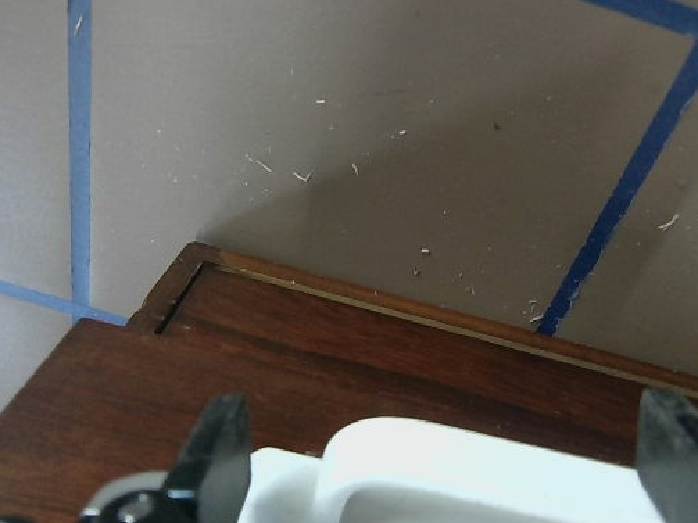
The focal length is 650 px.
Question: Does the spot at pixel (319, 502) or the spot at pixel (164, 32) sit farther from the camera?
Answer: spot at pixel (164, 32)

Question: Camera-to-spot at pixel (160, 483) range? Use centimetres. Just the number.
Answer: 12

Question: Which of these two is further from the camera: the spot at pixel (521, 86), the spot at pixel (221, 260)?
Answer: spot at pixel (221, 260)

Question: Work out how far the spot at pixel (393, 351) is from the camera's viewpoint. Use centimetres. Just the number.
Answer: 29

